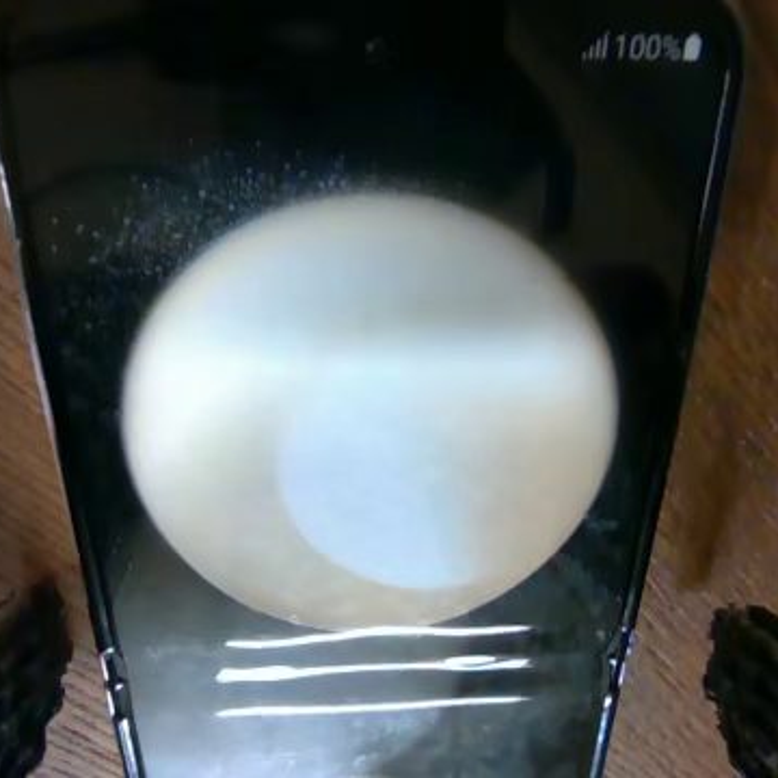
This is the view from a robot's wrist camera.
Work out how much the end effector should move sideways and vertically to point at the phone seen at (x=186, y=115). In m, please. 0.021 meters to the left, 0.066 meters up
Along the direction of approach, how far does the phone lie ahead of the tips? In m, please. 0.007 meters
